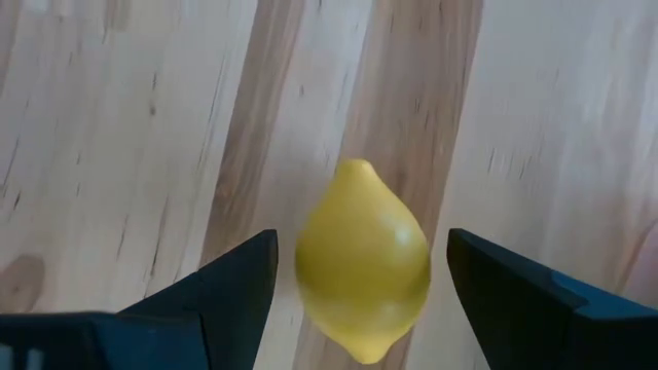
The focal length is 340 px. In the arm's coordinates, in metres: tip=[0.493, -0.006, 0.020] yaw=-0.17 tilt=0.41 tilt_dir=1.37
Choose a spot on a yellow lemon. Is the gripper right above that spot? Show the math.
Yellow lemon: pixel (362, 260)
Spot straight below the gripper: (364, 242)
Gap right in the image ~ -0.002 m
Gap up in the image ~ -0.003 m
Image right, in the arm's axes = (cos(yaw), sin(yaw)) = (cos(-0.17), sin(-0.17)) = (0.986, -0.169)
Image up, in the arm's axes = (-sin(yaw), cos(yaw)) = (0.169, 0.986)
Move = gap right * image right + gap up * image up = -0.002 * (0.986, -0.169) + (-0.003) * (0.169, 0.986) = (-0.002, -0.003) m
Goal = tip + move = (0.493, -0.006) + (-0.002, -0.003) = (0.491, -0.009) m
Length of the move = sqrt((-0.002)**2 + (-0.003)**2) = 0.004 m
Lined up (within 0.02 m)? 0.004 < 0.02, so yes
